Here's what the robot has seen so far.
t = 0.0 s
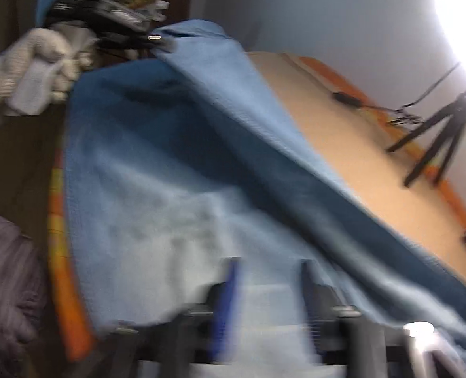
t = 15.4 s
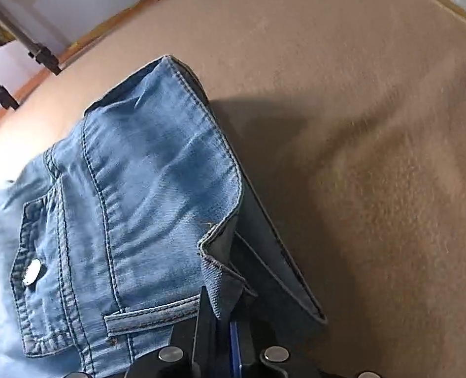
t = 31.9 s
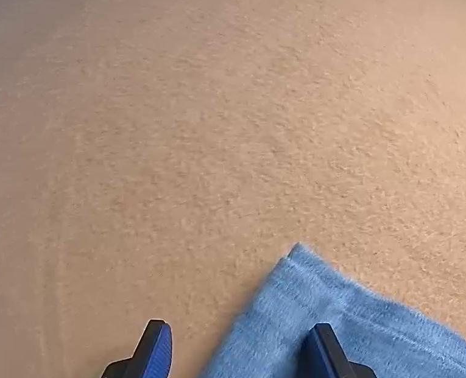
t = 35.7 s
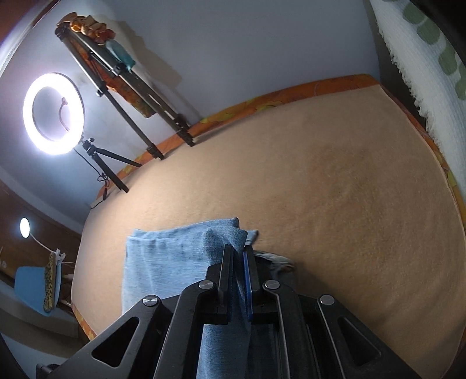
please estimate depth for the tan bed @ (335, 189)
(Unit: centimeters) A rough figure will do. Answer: Approx. 19 cm.
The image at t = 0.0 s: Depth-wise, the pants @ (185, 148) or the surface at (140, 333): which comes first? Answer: The surface at (140, 333).
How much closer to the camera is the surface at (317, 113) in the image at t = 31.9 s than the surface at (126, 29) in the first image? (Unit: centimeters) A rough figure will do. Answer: 3 cm.
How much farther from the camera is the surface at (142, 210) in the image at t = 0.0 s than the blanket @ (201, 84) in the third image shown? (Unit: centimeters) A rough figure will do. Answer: 7 cm.
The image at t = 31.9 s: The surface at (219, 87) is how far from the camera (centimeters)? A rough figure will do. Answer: Approx. 17 cm.
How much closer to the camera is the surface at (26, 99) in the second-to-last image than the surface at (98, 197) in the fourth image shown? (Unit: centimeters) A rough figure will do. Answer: 52 cm.
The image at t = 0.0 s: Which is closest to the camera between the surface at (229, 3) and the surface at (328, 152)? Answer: The surface at (328, 152).
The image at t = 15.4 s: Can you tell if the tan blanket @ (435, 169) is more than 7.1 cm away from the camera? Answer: Yes.
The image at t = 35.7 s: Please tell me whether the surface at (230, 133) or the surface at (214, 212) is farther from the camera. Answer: The surface at (230, 133).
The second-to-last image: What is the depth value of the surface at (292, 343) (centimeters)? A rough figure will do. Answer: Approx. 12 cm.
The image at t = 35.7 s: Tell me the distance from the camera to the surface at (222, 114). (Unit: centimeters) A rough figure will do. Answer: Approx. 41 cm.
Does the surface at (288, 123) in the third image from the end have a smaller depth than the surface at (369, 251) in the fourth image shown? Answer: No.
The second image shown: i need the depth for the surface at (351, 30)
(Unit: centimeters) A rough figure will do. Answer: Approx. 23 cm.
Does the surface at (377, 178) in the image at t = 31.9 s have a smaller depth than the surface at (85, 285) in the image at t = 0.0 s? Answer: Yes.
